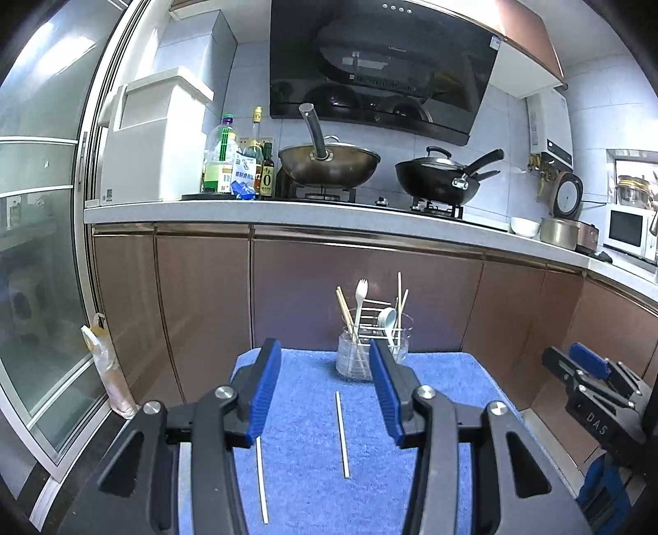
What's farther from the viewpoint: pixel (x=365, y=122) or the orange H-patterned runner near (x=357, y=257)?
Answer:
Not in the image.
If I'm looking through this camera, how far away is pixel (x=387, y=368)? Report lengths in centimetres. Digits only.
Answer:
9.2
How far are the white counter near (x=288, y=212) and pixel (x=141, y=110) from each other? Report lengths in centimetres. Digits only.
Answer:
51.1
